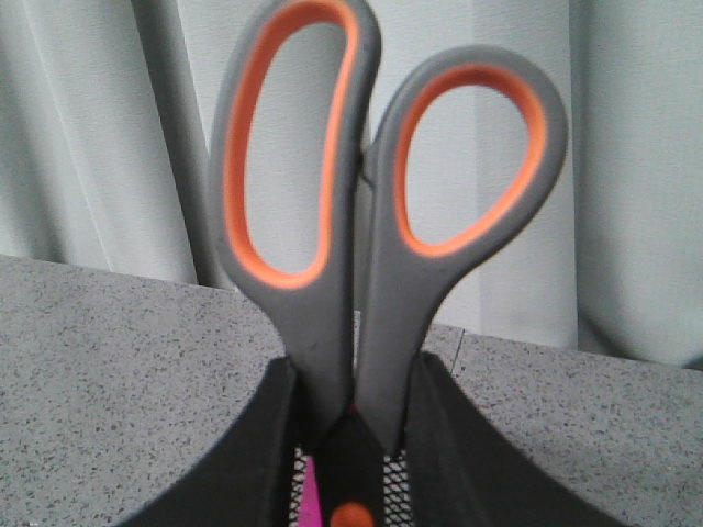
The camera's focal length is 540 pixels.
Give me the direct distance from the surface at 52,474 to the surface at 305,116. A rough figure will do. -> Roughly 24 centimeters
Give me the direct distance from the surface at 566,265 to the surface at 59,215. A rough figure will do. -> Roughly 43 centimeters
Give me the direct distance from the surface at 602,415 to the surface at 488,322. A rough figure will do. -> Roughly 9 centimeters
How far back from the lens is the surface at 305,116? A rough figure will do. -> Roughly 35 centimeters
